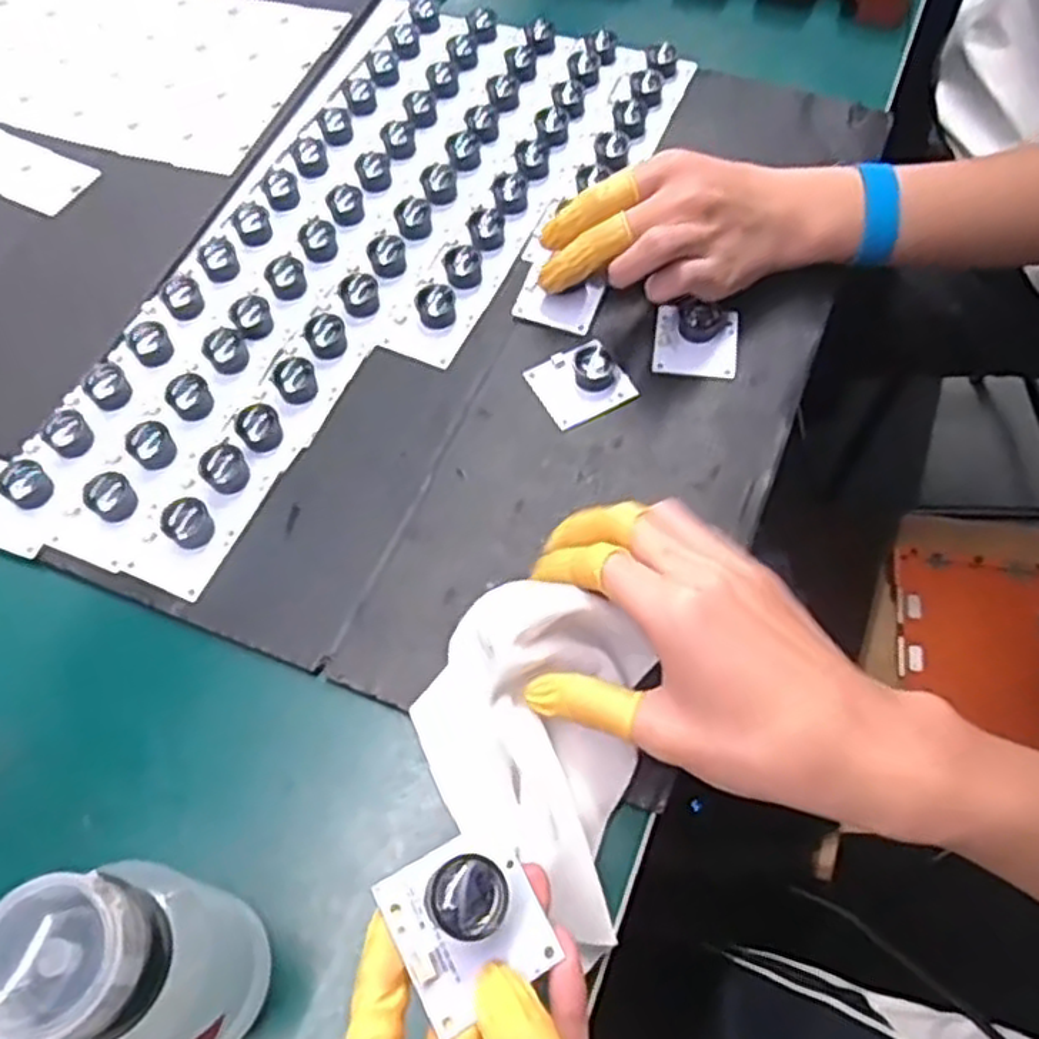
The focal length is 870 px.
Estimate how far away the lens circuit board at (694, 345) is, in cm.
47.5
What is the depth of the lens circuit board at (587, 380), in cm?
46.7
